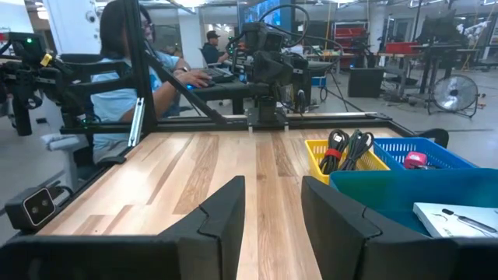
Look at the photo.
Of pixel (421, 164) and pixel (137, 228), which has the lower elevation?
It's pixel (137, 228).

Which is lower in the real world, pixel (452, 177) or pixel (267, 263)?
Pixel (267, 263) is lower.

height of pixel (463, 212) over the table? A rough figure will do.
Its height is 1in.

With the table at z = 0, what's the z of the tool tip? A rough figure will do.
The tips are 8in up.

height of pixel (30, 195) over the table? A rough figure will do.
It's 2in up.

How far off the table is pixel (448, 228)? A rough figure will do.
Its height is 1in.

